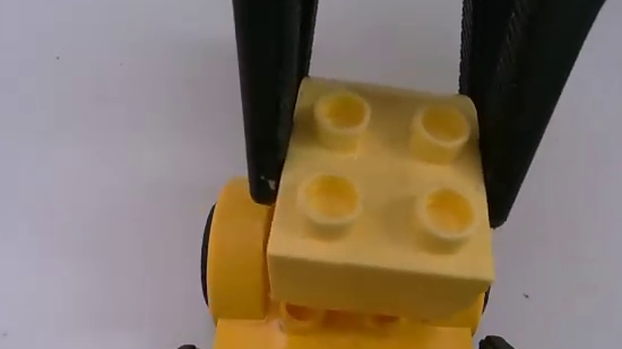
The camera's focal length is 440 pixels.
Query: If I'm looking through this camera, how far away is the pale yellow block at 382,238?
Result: Approximately 6.6cm.
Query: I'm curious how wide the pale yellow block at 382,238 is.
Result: Approximately 3.2cm.
